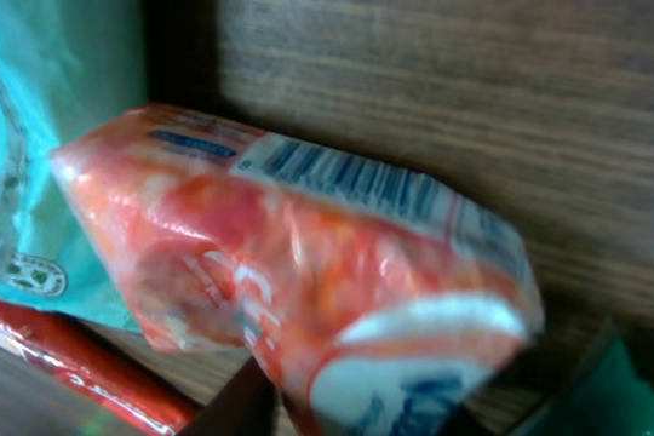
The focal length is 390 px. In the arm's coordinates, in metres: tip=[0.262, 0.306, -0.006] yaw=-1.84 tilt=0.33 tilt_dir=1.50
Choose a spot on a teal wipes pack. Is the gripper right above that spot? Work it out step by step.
Teal wipes pack: at (47, 53)
Going straight down, the gripper lands at: (344, 342)
Offset right in the image ≈ -0.039 m
Offset up in the image ≈ 0.069 m
Image right, in the arm's axes = (cos(yaw), sin(yaw)) = (cos(-1.84), sin(-1.84)) = (-0.266, -0.964)
Image up, in the arm's axes = (-sin(yaw), cos(yaw)) = (0.964, -0.266)
Move = offset right × image right + offset up × image up = -0.039 × (-0.266, -0.964) + 0.069 × (0.964, -0.266) = (0.077, 0.019) m
Goal = tip + move = (0.262, 0.306) + (0.077, 0.019) = (0.339, 0.325) m
Distance to move = √(0.077² + 0.019²) = 0.079 m
Lined up (within 0.02 m)? 0.079 ≥ 0.02, so no
